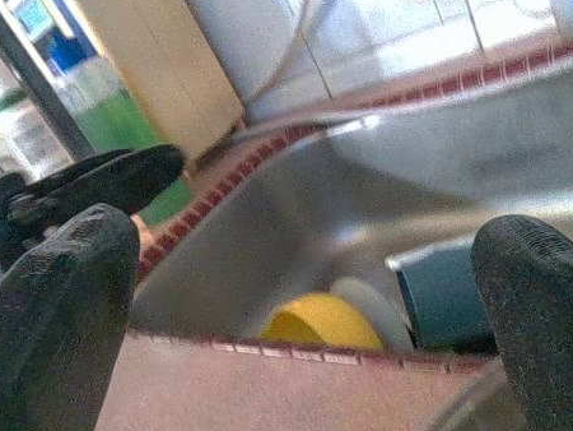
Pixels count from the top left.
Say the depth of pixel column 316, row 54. 0.603 m, roughly.
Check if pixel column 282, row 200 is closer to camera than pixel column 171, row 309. no
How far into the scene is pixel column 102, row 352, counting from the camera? Estimated at 0.079 m.
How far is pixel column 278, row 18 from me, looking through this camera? The depth is 0.599 m.
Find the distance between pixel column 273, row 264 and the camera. It's about 0.557 m away.
